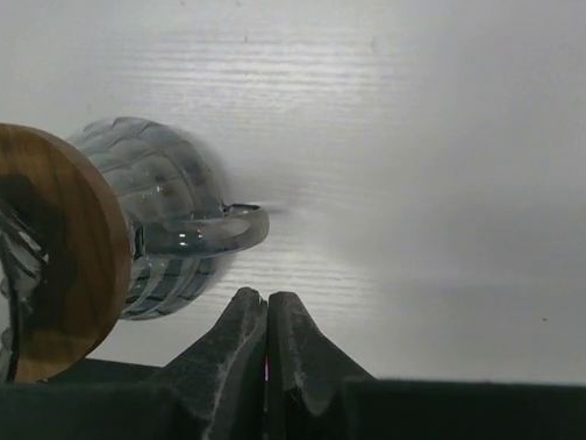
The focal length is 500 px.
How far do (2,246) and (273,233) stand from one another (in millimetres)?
173

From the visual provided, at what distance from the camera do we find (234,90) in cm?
26.9

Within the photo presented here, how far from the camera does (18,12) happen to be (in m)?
0.286

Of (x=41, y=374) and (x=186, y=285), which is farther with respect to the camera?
(x=186, y=285)

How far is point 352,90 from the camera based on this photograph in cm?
25.8

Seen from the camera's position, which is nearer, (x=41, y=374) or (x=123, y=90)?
(x=41, y=374)

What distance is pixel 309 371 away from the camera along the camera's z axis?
0.084m

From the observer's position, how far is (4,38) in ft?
0.951

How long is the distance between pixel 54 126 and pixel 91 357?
14.4 cm

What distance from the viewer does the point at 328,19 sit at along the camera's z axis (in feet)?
0.839

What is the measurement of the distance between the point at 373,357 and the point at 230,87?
16.5 cm

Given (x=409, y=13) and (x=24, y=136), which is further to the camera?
(x=409, y=13)

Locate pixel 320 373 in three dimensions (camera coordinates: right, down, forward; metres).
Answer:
(0.005, 0.026, 0.084)

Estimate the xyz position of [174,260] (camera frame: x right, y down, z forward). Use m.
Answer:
(-0.053, 0.018, 0.221)

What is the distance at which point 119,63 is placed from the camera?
0.915 ft

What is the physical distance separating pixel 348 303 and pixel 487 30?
152mm

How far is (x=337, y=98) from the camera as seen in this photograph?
260 mm

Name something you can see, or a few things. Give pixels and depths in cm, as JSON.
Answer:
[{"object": "wooden collar", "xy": [49, 242], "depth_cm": 17.9}]
